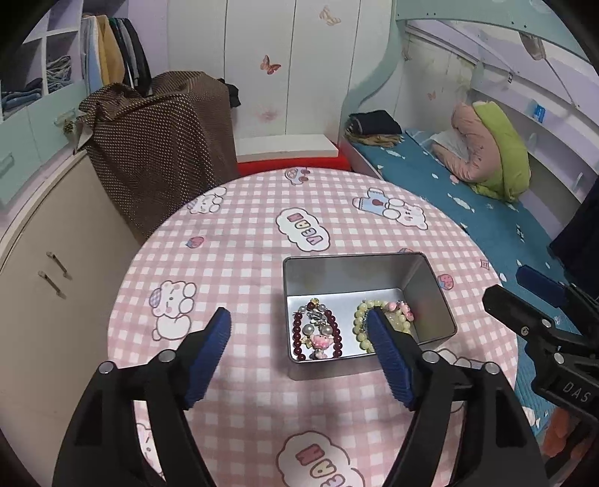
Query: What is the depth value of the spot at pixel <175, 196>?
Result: 75.9cm.
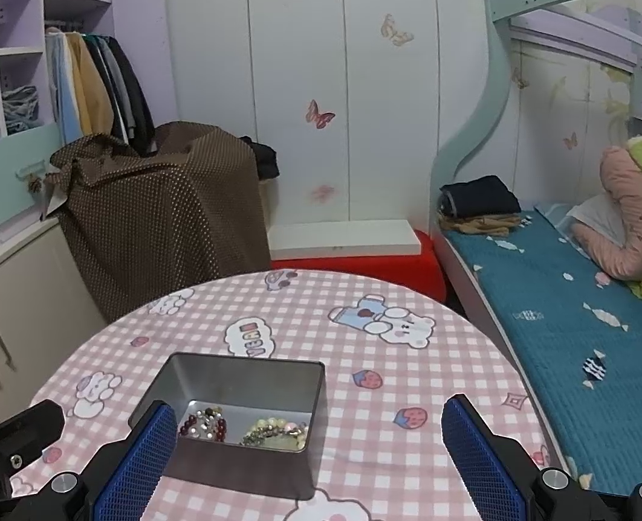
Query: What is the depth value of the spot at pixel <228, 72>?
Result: 146.8cm.
